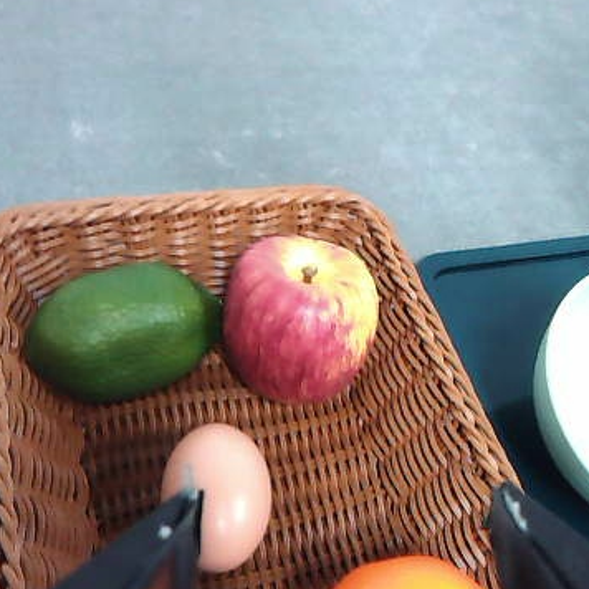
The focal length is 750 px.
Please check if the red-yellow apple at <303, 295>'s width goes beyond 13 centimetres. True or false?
False
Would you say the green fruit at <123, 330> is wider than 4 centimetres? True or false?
True
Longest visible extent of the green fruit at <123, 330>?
8.4 centimetres
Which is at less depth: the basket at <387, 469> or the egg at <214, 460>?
The egg
